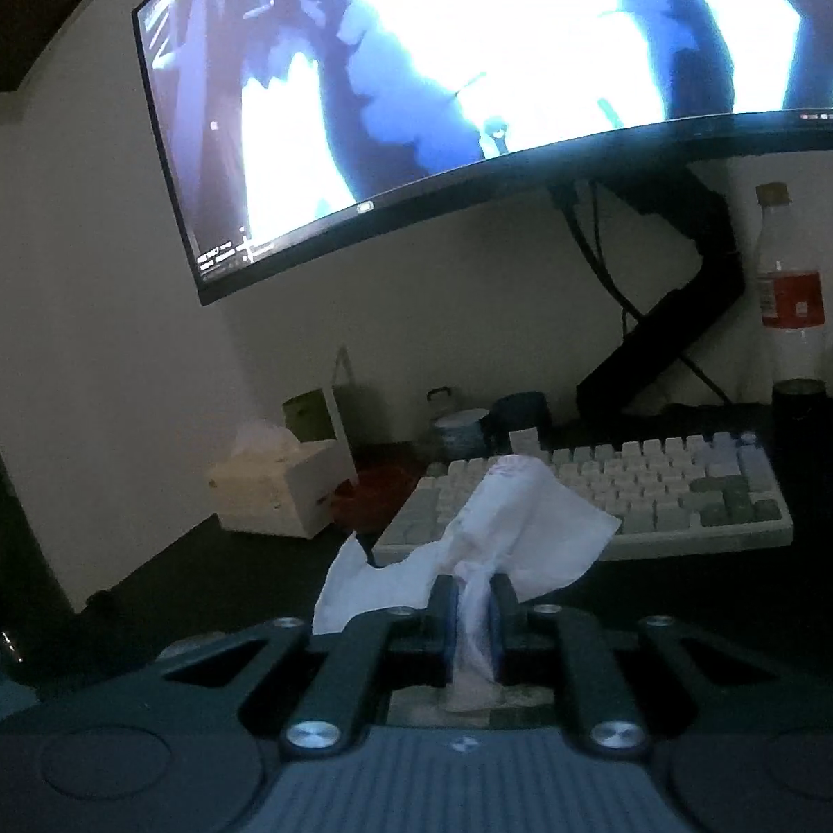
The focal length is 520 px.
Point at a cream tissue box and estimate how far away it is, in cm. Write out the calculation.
Position in the image: (274, 493)
Opposite edges: (277, 452), (291, 535)
Size in pixels = sqrt((291 - 277)^2 + (535 - 452)^2) = 84 px
Actual size ≈ 8.2 cm
Distance = focal length * actual size / size in pixels = 520 * 8.2 / 84 = 50.8 cm
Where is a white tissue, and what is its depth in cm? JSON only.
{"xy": [524, 527], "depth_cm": 15.3}
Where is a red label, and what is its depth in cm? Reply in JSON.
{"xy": [790, 299], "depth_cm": 35.2}
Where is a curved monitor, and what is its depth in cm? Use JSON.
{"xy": [313, 127], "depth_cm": 31.9}
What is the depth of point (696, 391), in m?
0.54
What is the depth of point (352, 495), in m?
0.49
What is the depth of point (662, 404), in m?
0.55
